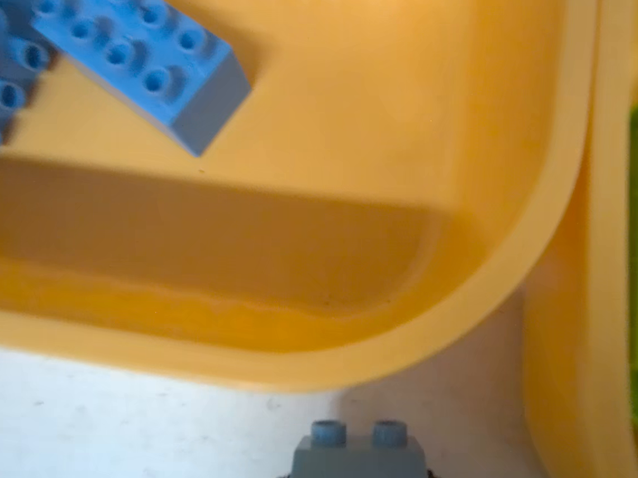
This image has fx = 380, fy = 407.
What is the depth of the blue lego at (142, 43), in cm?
11.4
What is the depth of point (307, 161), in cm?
13.1
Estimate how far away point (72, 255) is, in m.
0.130
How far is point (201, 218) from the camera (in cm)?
13.0
